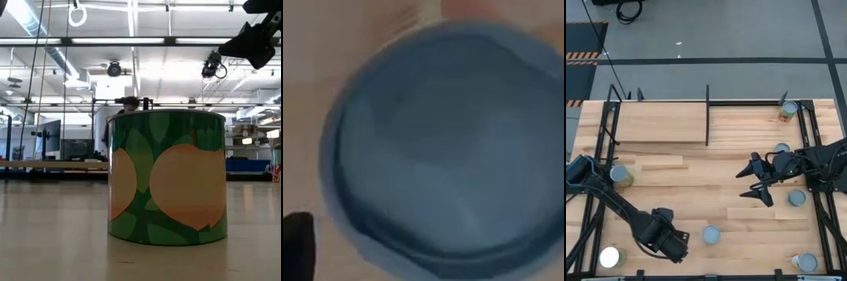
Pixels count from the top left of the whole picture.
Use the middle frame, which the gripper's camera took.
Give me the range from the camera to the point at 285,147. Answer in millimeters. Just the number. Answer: 193
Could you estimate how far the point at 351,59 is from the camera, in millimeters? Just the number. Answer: 181
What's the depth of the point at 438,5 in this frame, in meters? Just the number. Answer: 0.173
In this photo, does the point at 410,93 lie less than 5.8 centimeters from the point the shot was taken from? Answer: No.
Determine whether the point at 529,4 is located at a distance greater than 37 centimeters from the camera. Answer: No.
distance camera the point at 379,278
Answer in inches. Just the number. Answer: 8.4
